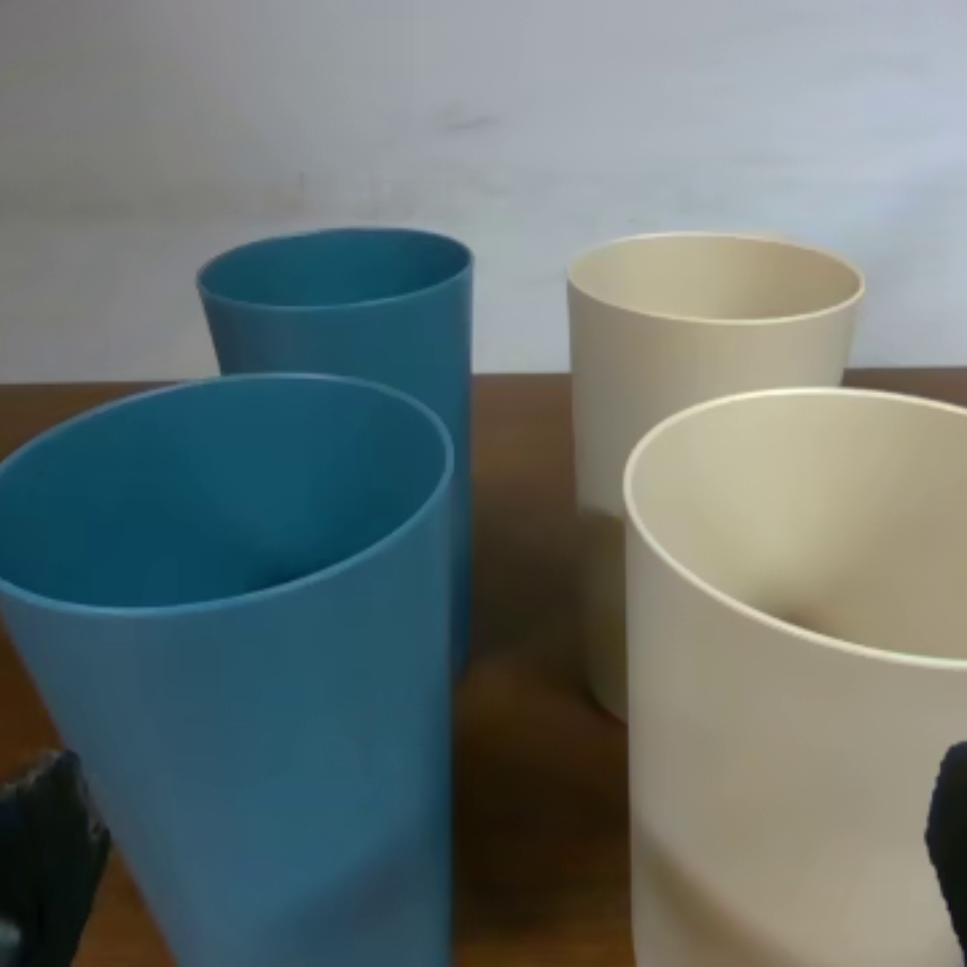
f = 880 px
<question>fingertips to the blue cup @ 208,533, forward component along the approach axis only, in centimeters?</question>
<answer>It's 11 centimeters.</answer>
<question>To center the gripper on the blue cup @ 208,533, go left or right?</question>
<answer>I'm going with left.</answer>
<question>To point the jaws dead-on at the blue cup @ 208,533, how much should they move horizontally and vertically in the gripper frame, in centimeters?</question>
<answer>Go 7 centimeters to the left and 3 centimeters down.</answer>
